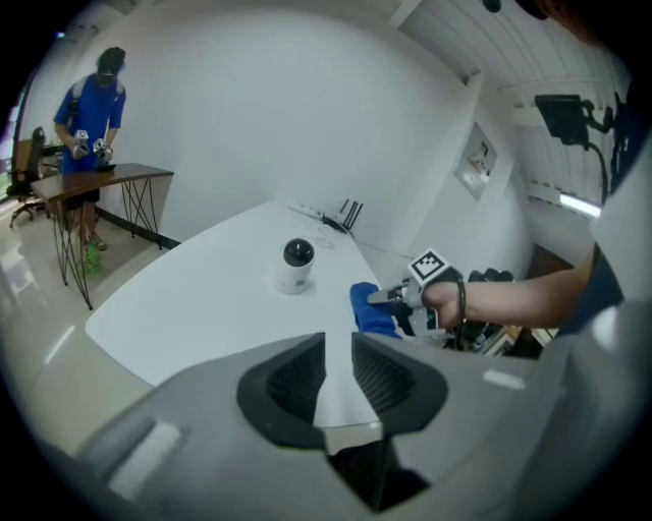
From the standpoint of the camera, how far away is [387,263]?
1.282 meters

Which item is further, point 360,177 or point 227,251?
point 360,177

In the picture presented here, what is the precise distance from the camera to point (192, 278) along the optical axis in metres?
0.229

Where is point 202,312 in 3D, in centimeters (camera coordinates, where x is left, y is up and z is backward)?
(20.0, -8.5, -19.0)

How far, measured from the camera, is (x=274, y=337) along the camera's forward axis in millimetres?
218

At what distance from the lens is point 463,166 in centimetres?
89.0

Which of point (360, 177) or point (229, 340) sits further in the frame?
point (360, 177)

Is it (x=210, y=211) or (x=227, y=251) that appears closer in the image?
(x=227, y=251)

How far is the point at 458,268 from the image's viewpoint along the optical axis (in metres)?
1.406

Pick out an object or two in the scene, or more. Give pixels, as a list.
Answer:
- person (96, 103)

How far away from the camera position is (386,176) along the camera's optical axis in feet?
3.633

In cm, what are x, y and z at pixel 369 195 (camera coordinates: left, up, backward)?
(-30.9, 50.9, -117.1)

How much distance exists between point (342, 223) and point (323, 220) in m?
0.135

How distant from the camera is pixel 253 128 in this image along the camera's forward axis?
81.6cm

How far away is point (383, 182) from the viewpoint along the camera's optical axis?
1.131 meters

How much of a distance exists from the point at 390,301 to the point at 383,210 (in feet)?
3.677

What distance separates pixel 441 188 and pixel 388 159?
0.474 m

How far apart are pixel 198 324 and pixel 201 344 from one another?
3.5cm
